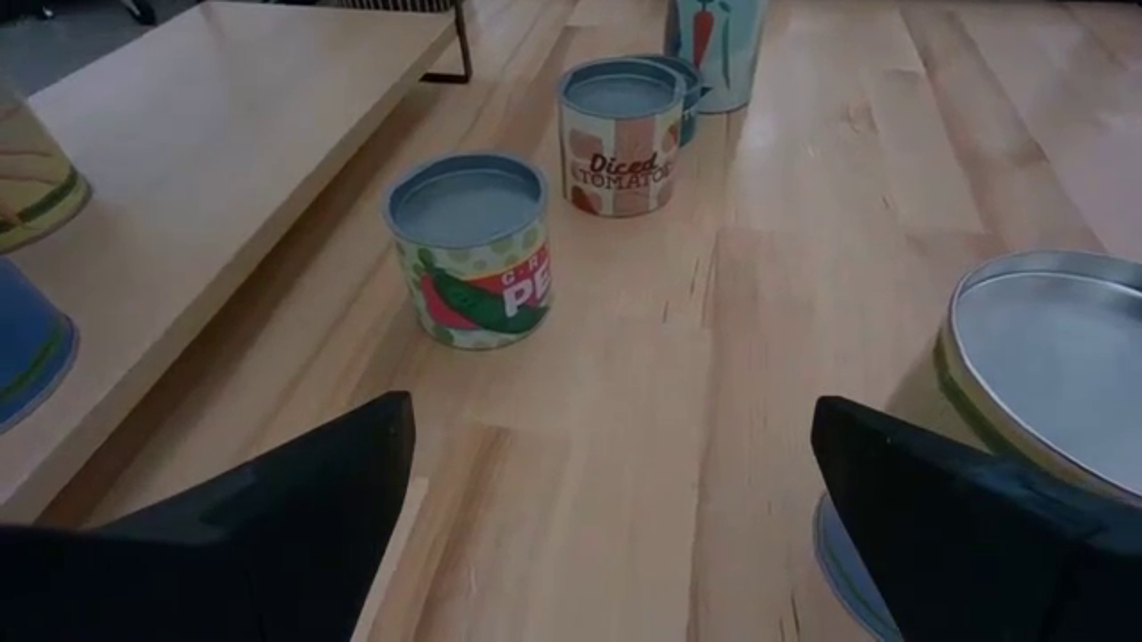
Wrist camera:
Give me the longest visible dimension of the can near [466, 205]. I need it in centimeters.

~8.4 cm

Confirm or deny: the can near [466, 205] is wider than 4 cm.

yes

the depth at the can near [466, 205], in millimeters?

~236 mm

